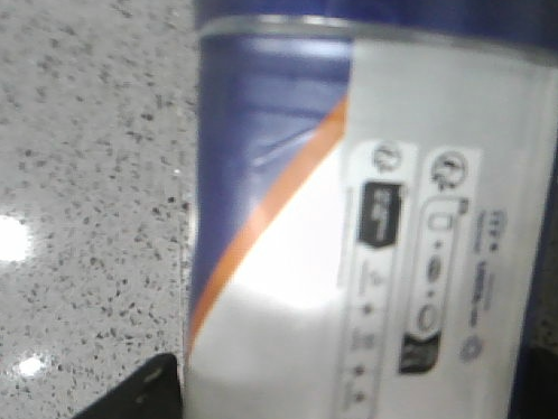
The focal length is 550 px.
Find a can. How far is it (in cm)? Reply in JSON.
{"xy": [382, 160], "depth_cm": 7.6}
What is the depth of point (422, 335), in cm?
8.2
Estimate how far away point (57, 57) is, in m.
0.174
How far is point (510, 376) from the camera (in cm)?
9.4
